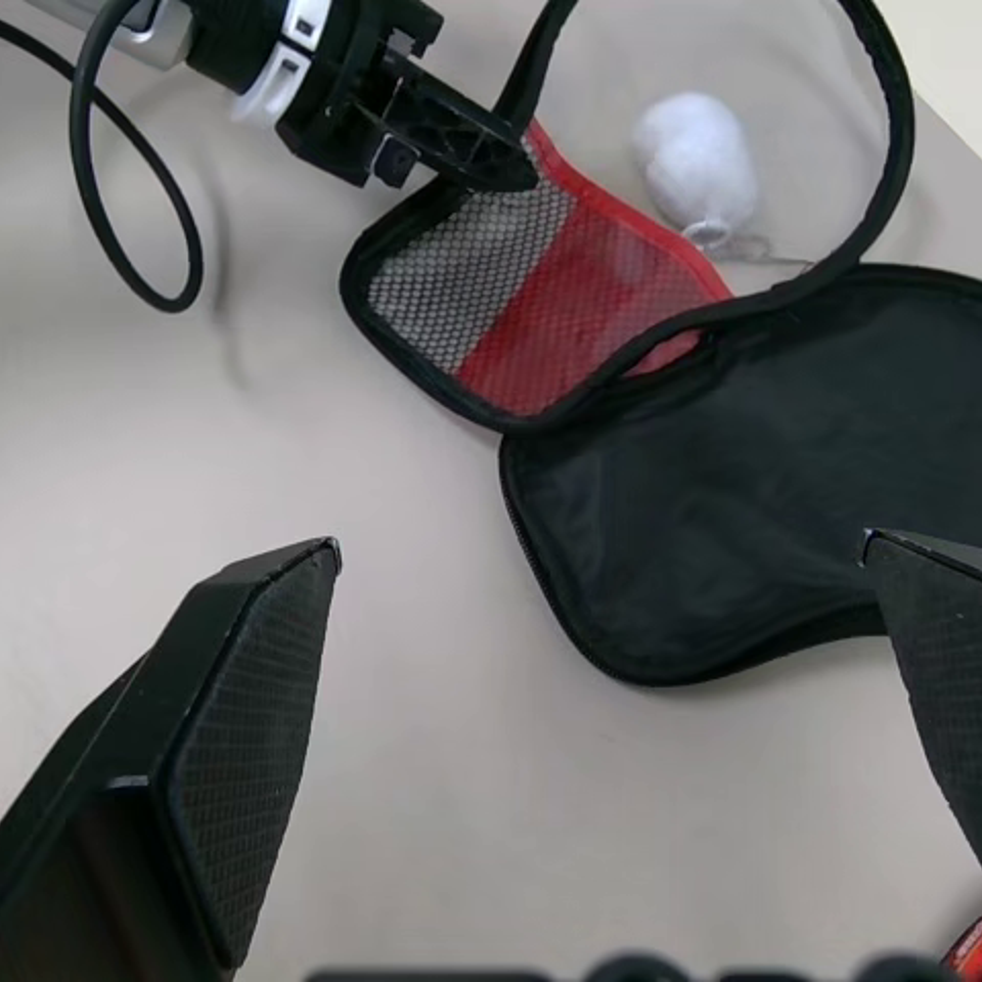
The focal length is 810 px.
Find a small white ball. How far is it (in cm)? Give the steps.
Position in the image: (696, 154)
Edges: (672, 97), (723, 236)
Span in pixels = √((723 - 672)² + (236 - 97)²) = 148 px
Actual span ≈ 6.2 cm
Depth = focal length × actual span / span in pixels = 810 × 6.2 / 148 = 33.9 cm
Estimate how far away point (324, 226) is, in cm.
33.3
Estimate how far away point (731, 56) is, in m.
0.424
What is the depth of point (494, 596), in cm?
27.3
